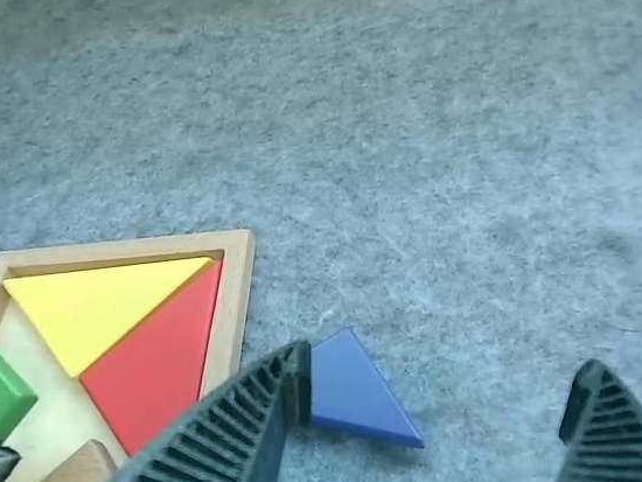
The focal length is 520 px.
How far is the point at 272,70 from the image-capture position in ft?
0.963

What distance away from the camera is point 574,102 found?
232mm

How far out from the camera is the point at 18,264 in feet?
0.779

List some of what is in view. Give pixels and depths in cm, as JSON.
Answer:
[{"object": "dark blue triangle", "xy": [354, 391], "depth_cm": 17.0}]

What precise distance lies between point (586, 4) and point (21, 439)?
0.321 m

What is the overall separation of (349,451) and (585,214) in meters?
0.125

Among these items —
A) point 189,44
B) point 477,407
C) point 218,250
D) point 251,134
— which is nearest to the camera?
point 477,407

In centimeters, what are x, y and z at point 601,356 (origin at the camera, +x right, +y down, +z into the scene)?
(9.2, 3.8, 16.8)

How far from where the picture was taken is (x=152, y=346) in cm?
19.7

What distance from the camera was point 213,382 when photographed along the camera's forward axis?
0.607 ft

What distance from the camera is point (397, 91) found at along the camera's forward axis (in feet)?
0.857

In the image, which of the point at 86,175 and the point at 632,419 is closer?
the point at 632,419

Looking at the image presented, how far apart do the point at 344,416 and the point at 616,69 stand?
0.198 m

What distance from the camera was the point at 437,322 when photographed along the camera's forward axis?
18.7 centimetres

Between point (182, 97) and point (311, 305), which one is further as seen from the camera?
point (182, 97)

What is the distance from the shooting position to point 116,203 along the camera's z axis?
26.0cm

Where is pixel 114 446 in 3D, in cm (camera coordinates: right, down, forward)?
(-7.2, 7.2, 18.7)

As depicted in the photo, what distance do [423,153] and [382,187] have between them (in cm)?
2.5
